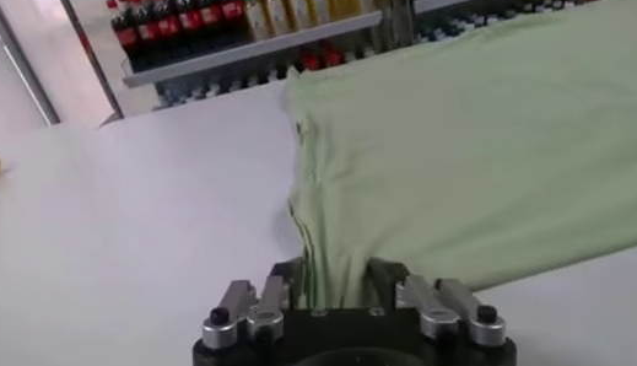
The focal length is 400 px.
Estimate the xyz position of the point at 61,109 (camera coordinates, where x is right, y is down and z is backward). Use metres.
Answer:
(-1.258, -0.358, -1.956)

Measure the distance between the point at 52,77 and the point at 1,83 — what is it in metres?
0.196

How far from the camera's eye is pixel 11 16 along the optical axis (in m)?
1.724

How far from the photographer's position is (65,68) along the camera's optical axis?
1853 millimetres

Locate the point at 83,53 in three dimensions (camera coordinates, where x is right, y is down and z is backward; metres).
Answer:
(-1.078, -0.595, -1.827)

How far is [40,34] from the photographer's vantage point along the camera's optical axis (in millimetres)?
1773

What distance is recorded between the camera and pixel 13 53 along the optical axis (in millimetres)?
1748

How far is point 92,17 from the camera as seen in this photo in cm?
117.1

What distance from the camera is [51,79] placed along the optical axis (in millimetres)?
1875

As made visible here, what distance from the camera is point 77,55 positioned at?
5.985 feet

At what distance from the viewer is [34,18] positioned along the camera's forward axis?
5.690 ft

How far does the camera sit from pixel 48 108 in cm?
188.9

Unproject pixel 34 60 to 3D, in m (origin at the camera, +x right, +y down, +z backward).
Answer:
(-1.312, -0.562, -1.828)
